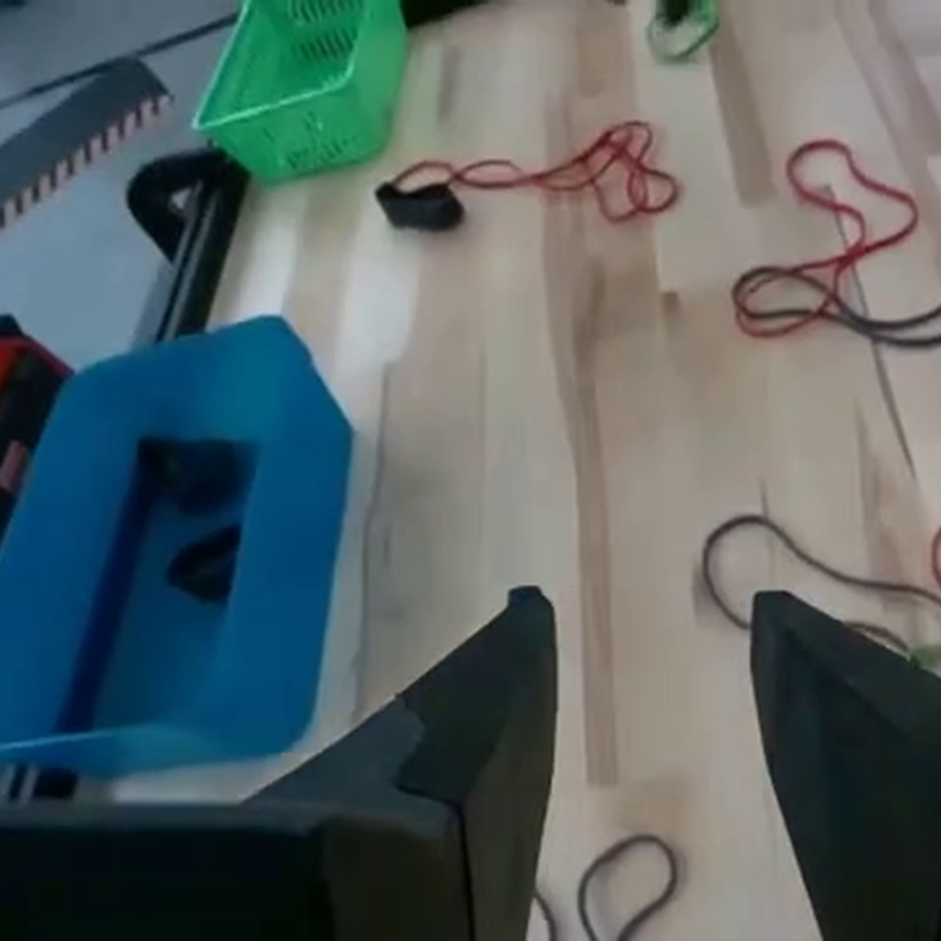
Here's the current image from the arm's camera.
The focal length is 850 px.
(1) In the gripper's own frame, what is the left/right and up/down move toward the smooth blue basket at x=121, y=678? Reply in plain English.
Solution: Go 0.216 m to the left and 0.157 m down.
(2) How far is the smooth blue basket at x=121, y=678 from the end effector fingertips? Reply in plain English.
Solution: roughly 0.349 m
